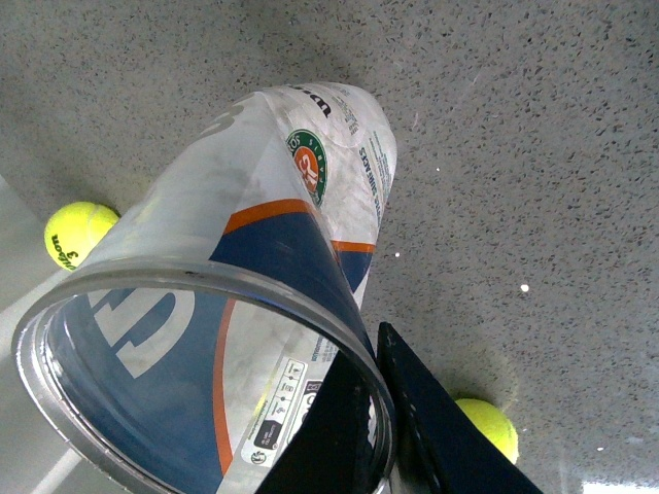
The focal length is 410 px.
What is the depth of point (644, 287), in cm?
25.5
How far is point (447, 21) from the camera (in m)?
0.216
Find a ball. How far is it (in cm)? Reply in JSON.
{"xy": [74, 231], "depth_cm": 36.5}
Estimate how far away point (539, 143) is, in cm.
23.2
